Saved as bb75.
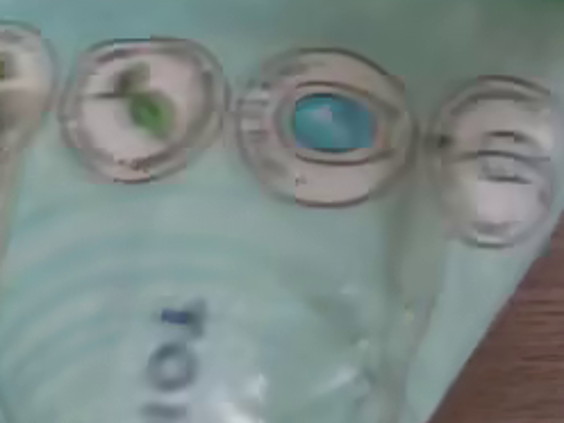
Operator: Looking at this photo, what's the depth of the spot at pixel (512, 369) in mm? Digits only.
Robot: 171
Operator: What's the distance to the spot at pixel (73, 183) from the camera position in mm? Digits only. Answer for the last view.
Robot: 92
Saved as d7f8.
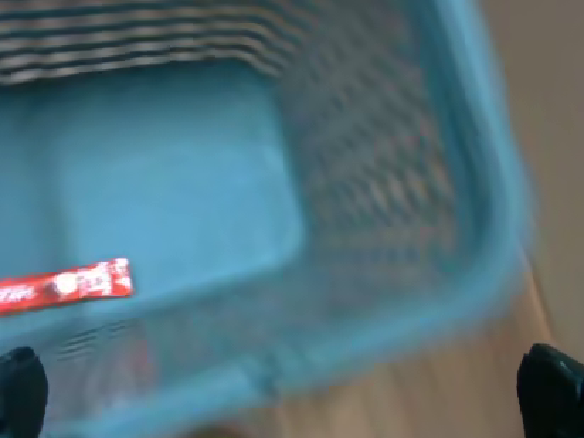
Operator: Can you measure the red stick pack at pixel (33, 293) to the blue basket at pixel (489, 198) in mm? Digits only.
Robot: 368
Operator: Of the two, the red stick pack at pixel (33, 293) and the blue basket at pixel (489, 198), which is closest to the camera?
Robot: blue basket
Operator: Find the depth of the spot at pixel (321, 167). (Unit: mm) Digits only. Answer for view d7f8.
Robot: 429
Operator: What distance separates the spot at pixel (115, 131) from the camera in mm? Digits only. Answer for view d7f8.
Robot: 438
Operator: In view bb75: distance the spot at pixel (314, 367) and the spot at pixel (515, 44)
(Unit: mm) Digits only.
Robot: 96
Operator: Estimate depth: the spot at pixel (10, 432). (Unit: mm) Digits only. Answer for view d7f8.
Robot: 83
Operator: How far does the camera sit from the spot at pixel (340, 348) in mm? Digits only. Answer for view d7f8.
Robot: 228
